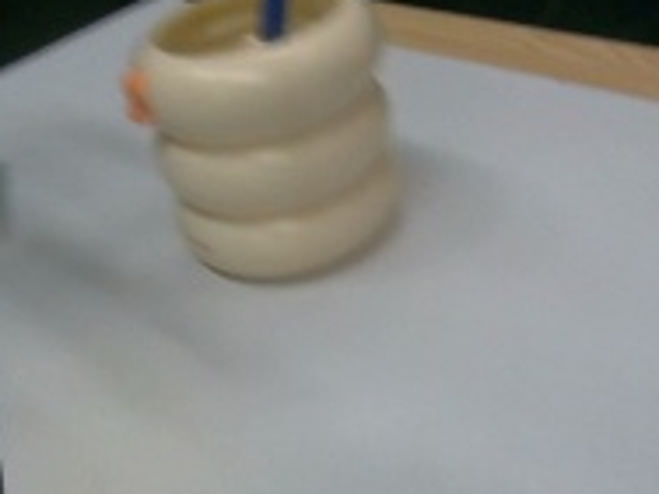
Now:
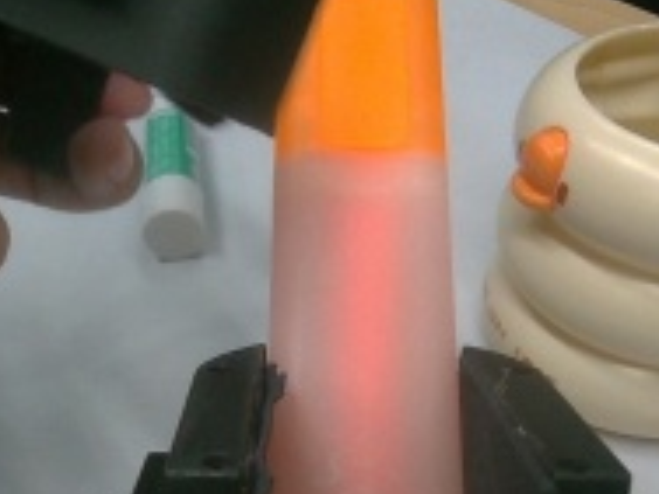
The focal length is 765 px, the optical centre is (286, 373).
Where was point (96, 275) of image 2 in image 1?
out of view
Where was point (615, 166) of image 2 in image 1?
[173, 75]
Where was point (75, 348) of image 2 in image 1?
out of view
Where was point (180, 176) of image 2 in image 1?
out of view
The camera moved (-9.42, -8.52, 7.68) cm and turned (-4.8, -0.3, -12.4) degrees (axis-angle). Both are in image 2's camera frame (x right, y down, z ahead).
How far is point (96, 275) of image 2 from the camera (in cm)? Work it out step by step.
Match in image 1: out of view, so can't triangulate
Depth ≈ 31.5 cm
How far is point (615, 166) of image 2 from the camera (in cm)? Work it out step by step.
Match in image 1: (173, 75)
Lens distortion: small
With the camera's turn undone = (173, 75) rotated by (4.8, 0.3, 12.4) degrees = (249, -19)
Disparity in x = 249 - 615 = -366 px
Pixels from centre = 249 - 286 = -37 px
Depth = (focal length × move right - pixels from centre × move ahead) / disparity = (765 × (-9.42) - (-37) × 7.68) / (-366) = (-7206.3 - (-284.16)) / (-366) = -6922.14 / (-366) = 18.9 cm
